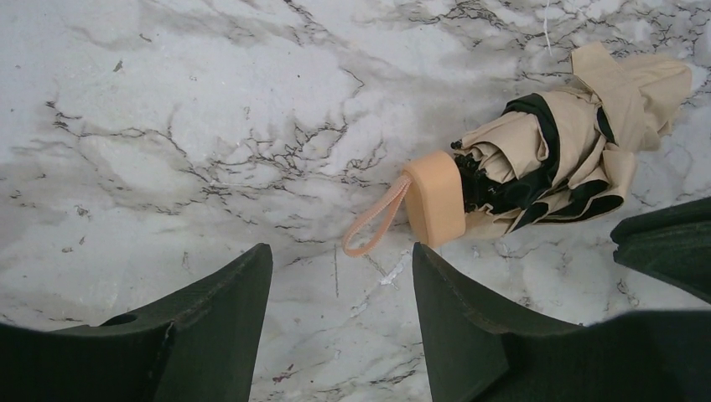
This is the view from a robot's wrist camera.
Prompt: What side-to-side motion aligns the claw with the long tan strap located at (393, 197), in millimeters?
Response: Right by 27mm.

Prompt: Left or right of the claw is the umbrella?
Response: Right.

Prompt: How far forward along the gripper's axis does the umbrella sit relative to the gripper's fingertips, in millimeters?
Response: 50mm.

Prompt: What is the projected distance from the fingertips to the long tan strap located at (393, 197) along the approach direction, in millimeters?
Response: 49mm.

